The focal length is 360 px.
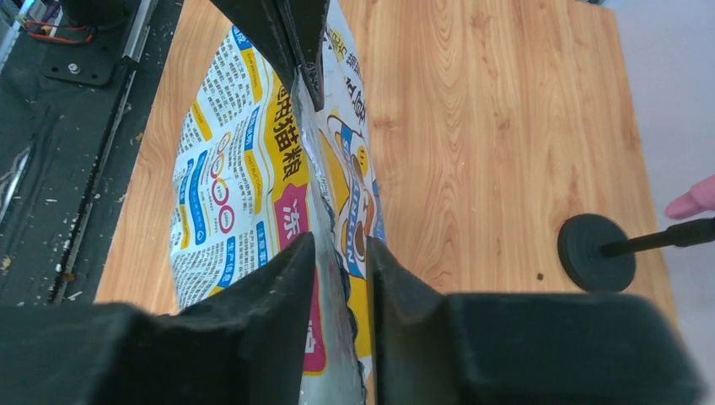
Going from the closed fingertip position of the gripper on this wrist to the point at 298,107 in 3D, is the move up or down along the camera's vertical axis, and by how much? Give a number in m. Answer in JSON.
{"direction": "up", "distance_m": 0.056}

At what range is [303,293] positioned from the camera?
4.79 inches

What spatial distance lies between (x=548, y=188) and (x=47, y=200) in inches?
23.82

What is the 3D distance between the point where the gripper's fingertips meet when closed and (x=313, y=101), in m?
0.07

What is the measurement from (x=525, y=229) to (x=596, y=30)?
1.378 feet

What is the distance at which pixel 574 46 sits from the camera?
0.61m

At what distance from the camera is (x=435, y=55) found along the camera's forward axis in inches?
21.13

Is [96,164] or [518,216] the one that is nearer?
[96,164]

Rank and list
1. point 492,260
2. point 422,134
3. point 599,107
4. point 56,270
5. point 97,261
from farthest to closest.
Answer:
point 599,107 → point 422,134 → point 492,260 → point 97,261 → point 56,270

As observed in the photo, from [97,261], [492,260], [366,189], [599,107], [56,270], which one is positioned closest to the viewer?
[366,189]

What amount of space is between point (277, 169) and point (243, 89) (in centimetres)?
8.0

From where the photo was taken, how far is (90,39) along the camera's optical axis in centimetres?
42.2

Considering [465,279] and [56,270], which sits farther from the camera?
[465,279]

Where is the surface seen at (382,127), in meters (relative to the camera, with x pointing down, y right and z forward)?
(-0.096, 0.038, 0.479)

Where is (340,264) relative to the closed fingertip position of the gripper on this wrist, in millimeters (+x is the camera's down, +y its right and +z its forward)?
(7, 1, -7)

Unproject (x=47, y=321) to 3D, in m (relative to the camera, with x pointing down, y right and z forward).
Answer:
(0.011, -0.028, 0.033)

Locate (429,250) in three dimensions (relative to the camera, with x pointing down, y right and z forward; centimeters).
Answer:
(6.0, 9.2, 44.0)

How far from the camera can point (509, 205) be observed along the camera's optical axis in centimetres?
48.3

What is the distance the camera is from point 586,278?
0.46m

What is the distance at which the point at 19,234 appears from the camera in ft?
1.16

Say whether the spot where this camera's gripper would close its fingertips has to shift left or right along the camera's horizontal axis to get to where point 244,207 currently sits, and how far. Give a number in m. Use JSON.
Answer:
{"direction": "left", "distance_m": 0.059}

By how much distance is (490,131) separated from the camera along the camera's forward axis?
515 mm

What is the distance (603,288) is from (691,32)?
1.308ft

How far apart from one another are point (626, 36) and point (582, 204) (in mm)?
350

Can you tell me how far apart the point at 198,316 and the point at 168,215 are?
14.31 inches

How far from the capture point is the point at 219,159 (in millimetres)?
241
